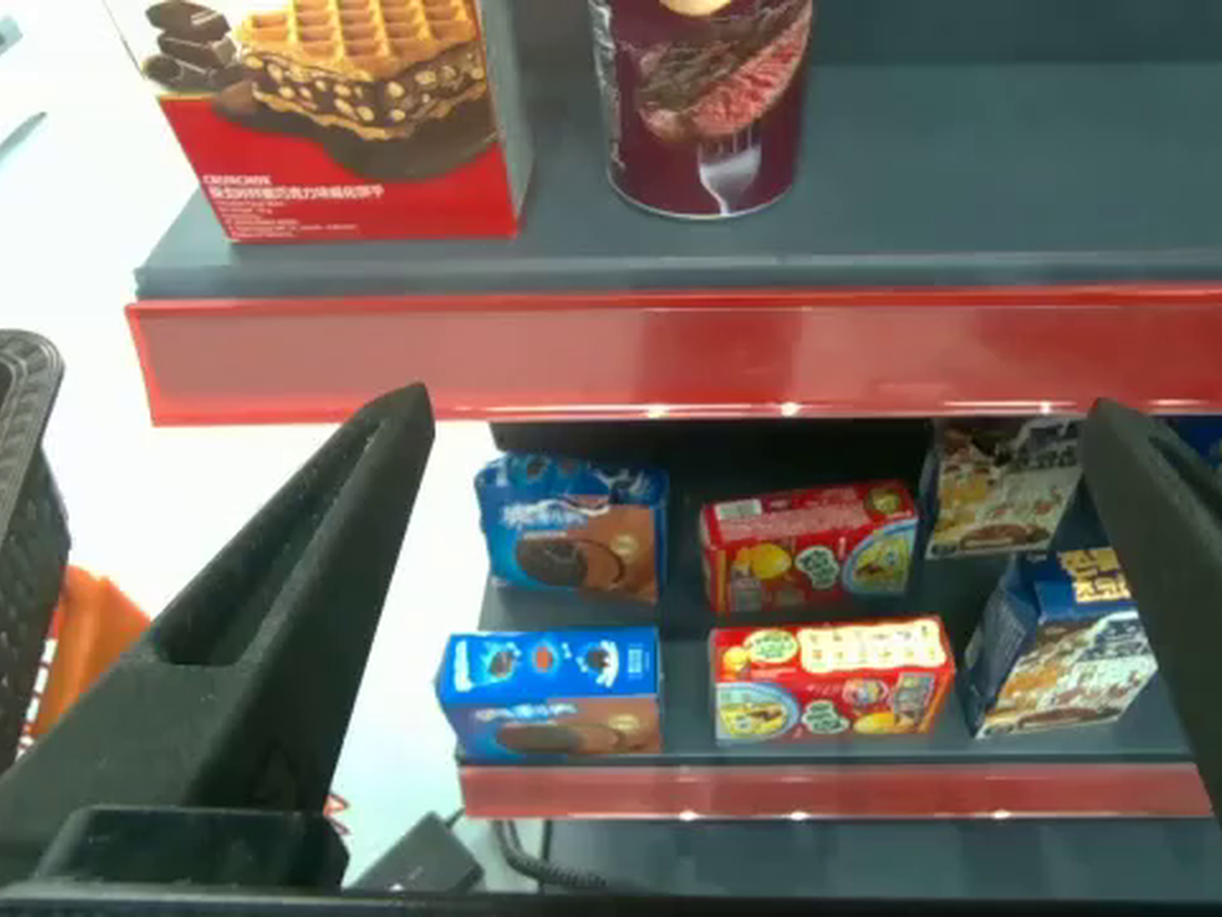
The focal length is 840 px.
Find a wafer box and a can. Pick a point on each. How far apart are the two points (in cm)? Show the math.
Wafer box: at (337, 100), depth ~ 23.1 cm
Can: at (698, 59), depth ~ 22.9 cm
Difference across the image ~ 10.1 cm
Depth difference = 23.1 - 22.9 = 0.2 cm
Straight-line distance = sqrt(difference across the image**2 + depth difference**2) = sqrt(10.1**2 + 0.2**2) = 10.1 cm
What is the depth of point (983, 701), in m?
0.52
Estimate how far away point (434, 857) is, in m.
0.89
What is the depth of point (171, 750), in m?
0.07
